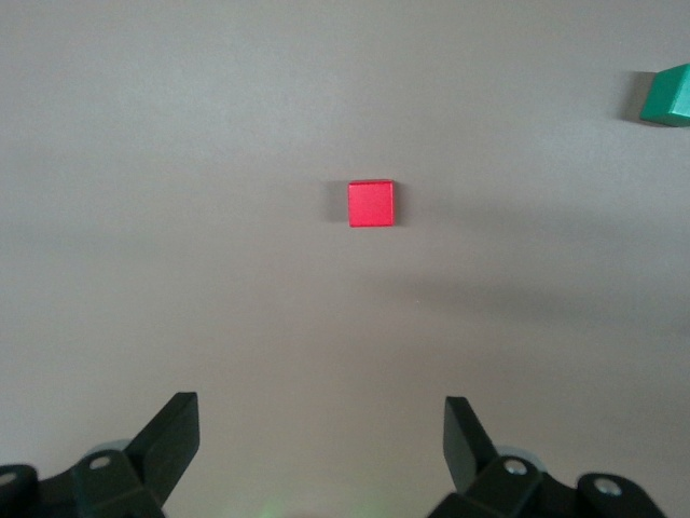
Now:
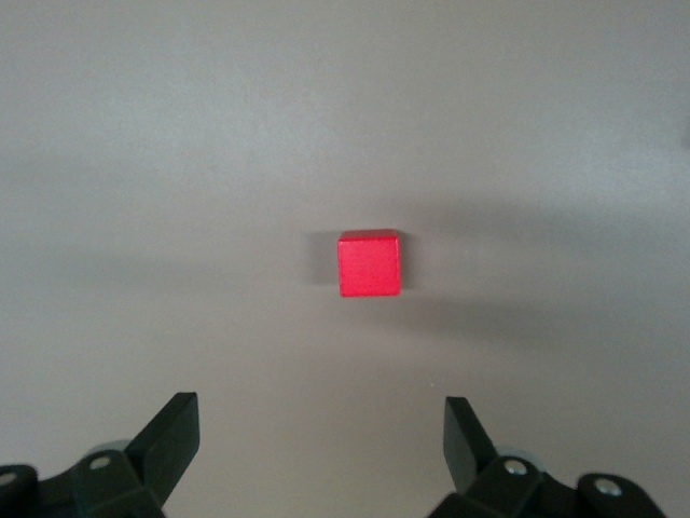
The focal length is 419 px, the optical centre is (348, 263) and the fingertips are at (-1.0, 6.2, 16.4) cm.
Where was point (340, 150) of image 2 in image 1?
[350, 118]
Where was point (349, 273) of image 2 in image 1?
[356, 208]
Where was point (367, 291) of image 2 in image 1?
[369, 222]
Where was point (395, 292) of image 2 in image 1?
[390, 223]
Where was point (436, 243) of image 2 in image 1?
[422, 189]
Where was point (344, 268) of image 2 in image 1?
[352, 204]
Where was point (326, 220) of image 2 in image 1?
[339, 172]
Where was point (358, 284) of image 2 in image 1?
[363, 217]
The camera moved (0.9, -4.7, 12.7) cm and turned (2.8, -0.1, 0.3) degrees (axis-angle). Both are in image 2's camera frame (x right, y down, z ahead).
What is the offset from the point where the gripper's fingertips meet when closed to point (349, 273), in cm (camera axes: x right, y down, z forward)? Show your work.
Match in image 1: (356, 208)
Lens distortion: small
With the camera's turn undone = (356, 208) rotated by (-2.8, 0.1, -0.3) degrees = (356, 229)
Parallax in y = 229 - 273 = -44 px
Pixels from centre = 229 - 263 = -34 px
Depth = (focal length × move down - pixels from centre × move ahead) / parallax = (419 × (-4.7) - (-34) × 12.7) / (-44) = (-1969.3 - (-431.8)) / (-44) = -1537.5 / (-44) = 34.9 cm
Right of the camera = (x - centre x) × depth / focal length = (349 - 348) × 34.9 / 419 = 0.1 cm
Down from the camera = (y - centre y) × depth / focal length = (273 - 263) × 34.9 / 419 = 0.8 cm
Offset = (right, down, depth) - fingertips = (0.1, 0.8, 34.9) - (-1.0, 6.2, 16.4) = (1.1, -5.4, 18.5) cm
If I closed now, would that point be between the fingertips? no
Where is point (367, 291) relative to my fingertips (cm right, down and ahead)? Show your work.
Match in image 1: (369, 222)
Lens distortion: small
With the camera's turn undone = (369, 222) rotated by (-2.8, 0.1, -0.3) degrees = (369, 242)
Parallax in y = 242 - 291 = -49 px
Pixels from centre = 242 - 263 = -21 px
Depth = (focal length × move down - pixels from centre × move ahead) / parallax = (419 × (-4.7) - (-21) × 12.7) / (-49) = (-1969.3 - (-266.7)) / (-49) = -1702.6 / (-49) = 34.7 cm
Right of the camera = (x - centre x) × depth / focal length = (367 - 348) × 34.7 / 419 = 1.6 cm
Down from the camera = (y - centre y) × depth / focal length = (291 - 263) × 34.7 / 419 = 2.3 cm
Offset = (right, down, depth) - fingertips = (1.6, 2.3, 34.7) - (-1.0, 6.2, 16.4) = (2.6, -3.9, 18.3) cm
If I closed now, would that point be between the fingertips? no
